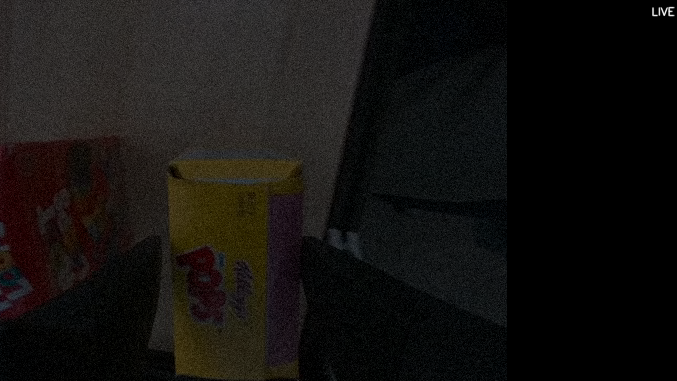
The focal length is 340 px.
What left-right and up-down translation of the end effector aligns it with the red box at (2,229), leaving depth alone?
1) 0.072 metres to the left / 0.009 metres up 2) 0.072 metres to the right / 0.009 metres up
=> 1) 0.072 metres to the left / 0.009 metres up
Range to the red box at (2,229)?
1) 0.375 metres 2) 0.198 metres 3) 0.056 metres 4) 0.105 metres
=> 4) 0.105 metres
